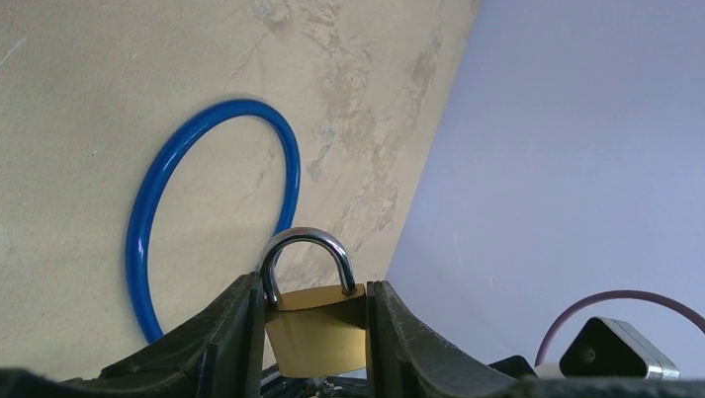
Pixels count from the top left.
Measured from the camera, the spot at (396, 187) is 67.1 centimetres away.
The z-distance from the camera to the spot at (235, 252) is 36.9 centimetres.
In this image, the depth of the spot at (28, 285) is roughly 22.0 centimetres.
